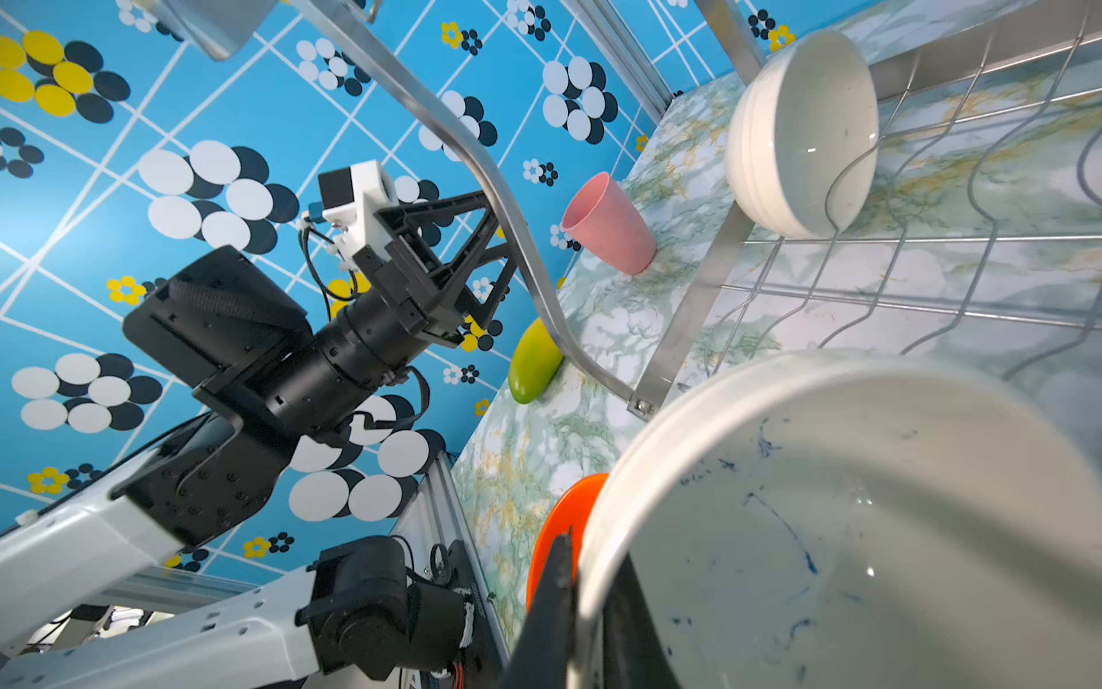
The length of the pink cup is what (cm)? Answer in JSON. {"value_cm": 12.1}
Quick check: how far is the pink cup at (602, 219) from the cream-white bowl at (805, 123) (cm)? Answer in JSON. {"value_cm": 21.1}
Figure out whether the yellow-green fruit or the cream-white bowl at (805, 123) is nearer the camera. Answer in JSON. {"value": "cream-white bowl"}
